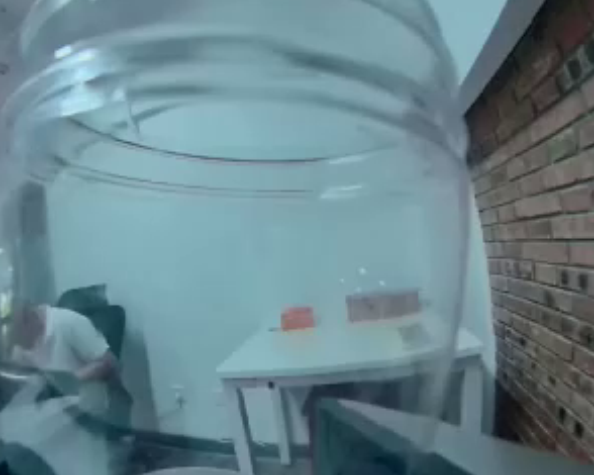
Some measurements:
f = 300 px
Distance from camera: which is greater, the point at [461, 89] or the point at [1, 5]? The point at [1, 5], I'd say.
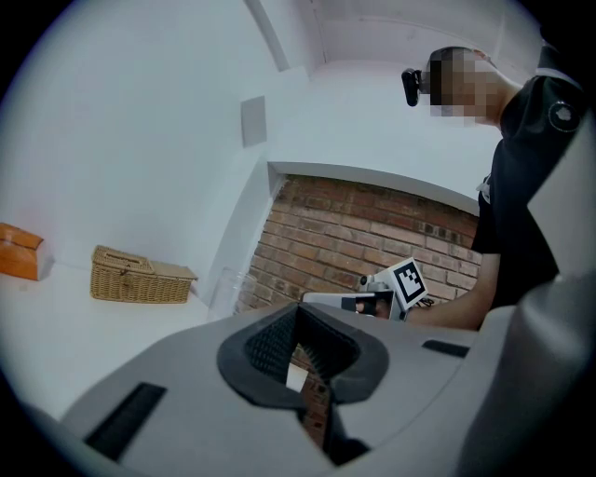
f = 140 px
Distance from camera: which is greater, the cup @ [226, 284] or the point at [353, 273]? The point at [353, 273], I'd say.
